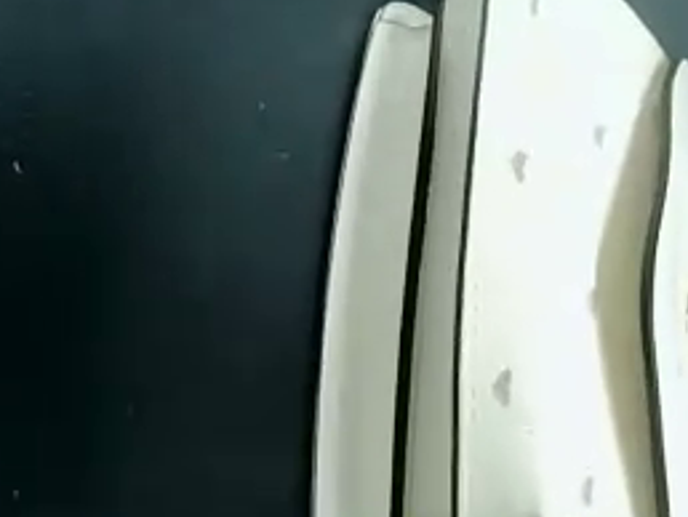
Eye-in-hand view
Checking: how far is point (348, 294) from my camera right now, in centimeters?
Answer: 15.1 centimeters
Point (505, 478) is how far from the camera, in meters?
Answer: 0.096 meters
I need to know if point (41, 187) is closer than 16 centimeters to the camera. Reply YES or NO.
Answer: YES
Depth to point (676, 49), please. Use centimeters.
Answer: 27.6 centimeters
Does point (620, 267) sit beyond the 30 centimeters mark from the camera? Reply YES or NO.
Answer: NO
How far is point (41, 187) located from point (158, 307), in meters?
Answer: 0.043 meters
